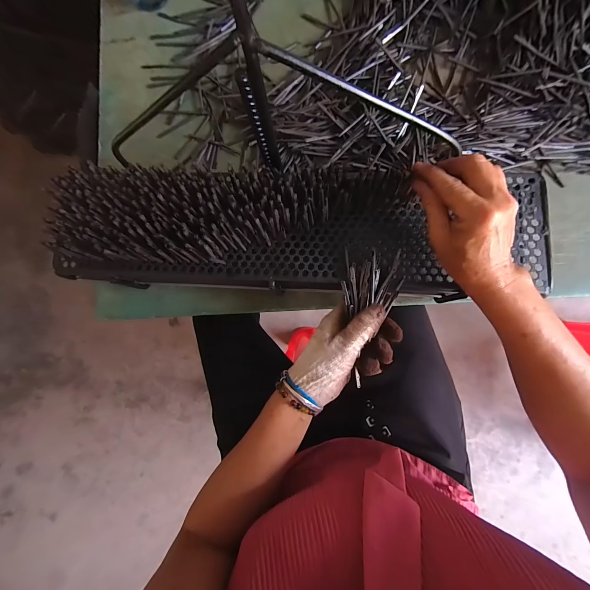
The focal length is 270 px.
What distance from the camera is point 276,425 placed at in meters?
0.28

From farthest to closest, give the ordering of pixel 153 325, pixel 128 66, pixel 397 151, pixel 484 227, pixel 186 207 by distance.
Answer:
pixel 153 325
pixel 128 66
pixel 397 151
pixel 186 207
pixel 484 227

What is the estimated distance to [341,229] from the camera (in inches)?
13.16

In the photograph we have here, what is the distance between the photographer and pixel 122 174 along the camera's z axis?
32.7cm

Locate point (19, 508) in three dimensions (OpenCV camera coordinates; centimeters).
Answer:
(-108.5, 84.0, 106.5)

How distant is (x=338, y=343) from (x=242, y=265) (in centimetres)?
14.9

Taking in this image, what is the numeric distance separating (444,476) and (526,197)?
13.95 inches

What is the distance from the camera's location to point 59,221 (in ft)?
1.07

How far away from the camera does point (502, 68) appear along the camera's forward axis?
0.40 meters

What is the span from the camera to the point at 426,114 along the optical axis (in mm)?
393

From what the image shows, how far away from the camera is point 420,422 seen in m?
0.40

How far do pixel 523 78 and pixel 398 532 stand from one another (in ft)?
1.94

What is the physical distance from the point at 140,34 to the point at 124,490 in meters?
1.44

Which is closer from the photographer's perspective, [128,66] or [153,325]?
[128,66]

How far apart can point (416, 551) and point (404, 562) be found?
0.040ft

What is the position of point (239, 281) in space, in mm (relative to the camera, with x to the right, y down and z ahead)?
(-69, -17, 338)

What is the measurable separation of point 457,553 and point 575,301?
1161 mm

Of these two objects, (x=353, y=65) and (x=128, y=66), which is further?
(x=128, y=66)

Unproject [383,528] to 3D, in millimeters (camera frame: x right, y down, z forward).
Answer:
(71, 188, 221)

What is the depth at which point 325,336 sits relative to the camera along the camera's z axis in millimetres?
290

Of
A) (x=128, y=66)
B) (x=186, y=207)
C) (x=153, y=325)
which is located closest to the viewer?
(x=186, y=207)

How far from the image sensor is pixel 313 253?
32.7cm
